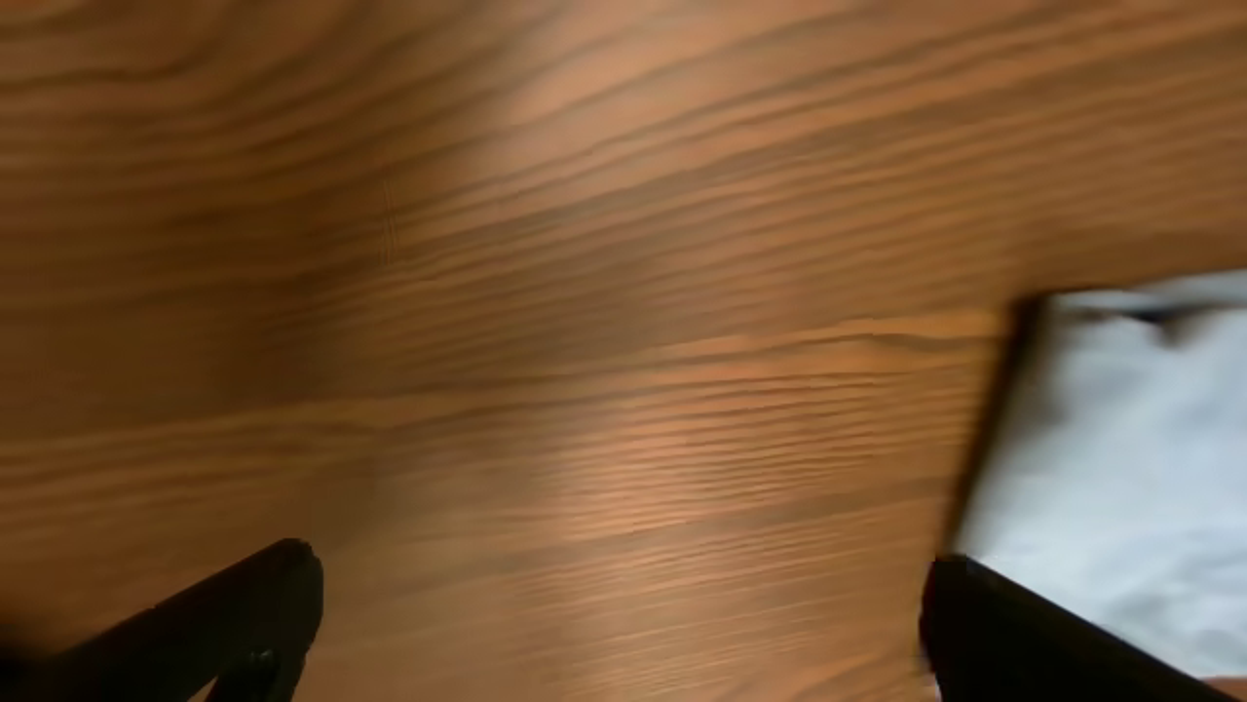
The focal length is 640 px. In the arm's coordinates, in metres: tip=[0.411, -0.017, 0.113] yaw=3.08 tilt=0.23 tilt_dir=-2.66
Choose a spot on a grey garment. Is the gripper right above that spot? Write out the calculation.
Grey garment: pixel (1105, 515)
Spot straight below the gripper: (550, 335)
Error right in the image ≈ 0.238 m
Error up in the image ≈ -0.091 m
Image right, in the arm's axes = (cos(yaw), sin(yaw)) = (cos(3.08), sin(3.08)) = (-0.998, 0.062)
Image up, in the arm's axes = (-sin(yaw), cos(yaw)) = (-0.062, -0.998)
Move = error right * image right + error up * image up = 0.238 * (-0.998, 0.062) + (-0.091) * (-0.062, -0.998) = (-0.232, 0.106) m
Goal = tip + move = (0.411, -0.017) + (-0.232, 0.106) = (0.179, 0.089) m
Length of the move = sqrt((-0.232)^2 + 0.106^2) = 0.255 m
Lined up (within 0.02 m)? 0.255 >= 0.02, so no
